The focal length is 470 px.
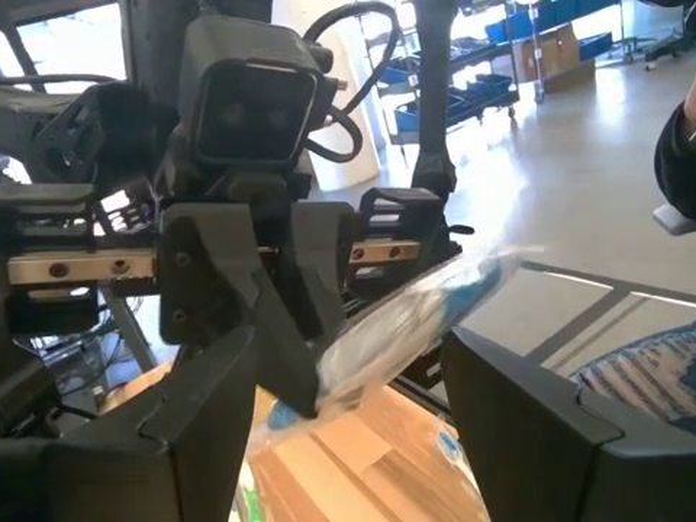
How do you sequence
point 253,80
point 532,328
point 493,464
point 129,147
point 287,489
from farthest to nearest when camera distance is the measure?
point 532,328 > point 287,489 > point 129,147 > point 253,80 > point 493,464

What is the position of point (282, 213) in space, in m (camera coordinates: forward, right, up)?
(0.192, -0.027, 0.019)

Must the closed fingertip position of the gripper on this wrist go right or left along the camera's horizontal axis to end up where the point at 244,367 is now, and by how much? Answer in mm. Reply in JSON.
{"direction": "left", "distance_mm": 22}

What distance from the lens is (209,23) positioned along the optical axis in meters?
0.172

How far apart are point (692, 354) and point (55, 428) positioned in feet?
2.942

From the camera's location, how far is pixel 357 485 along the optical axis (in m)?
0.411

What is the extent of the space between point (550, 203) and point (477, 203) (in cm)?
53.0

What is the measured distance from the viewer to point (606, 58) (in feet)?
17.440

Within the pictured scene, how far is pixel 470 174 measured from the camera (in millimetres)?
4112

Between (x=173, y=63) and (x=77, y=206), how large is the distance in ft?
0.341

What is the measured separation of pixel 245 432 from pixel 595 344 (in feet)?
6.377

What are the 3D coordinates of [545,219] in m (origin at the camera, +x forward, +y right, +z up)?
(2.870, 1.168, 0.245)

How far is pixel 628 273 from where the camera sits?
6.984 ft

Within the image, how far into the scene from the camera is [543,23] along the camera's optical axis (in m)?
5.006

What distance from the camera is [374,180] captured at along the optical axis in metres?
4.468

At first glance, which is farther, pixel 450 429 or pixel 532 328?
pixel 532 328

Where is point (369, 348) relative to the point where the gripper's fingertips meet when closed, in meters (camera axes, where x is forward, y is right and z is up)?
(0.000, 0.002, 0.000)

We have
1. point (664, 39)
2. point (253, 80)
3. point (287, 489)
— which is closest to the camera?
point (253, 80)

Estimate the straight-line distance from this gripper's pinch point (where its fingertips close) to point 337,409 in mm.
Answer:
27

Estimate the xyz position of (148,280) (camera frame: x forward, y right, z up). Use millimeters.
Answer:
(172, -75, -7)

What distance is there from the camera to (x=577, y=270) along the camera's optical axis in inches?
88.63

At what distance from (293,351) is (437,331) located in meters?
0.051

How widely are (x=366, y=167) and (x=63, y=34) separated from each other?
263.0 centimetres

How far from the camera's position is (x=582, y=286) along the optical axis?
2140 mm

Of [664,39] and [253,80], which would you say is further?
[664,39]

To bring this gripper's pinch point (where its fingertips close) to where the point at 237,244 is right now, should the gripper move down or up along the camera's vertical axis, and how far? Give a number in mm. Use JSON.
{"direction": "up", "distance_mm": 26}

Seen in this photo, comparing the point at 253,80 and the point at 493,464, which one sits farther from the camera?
the point at 253,80
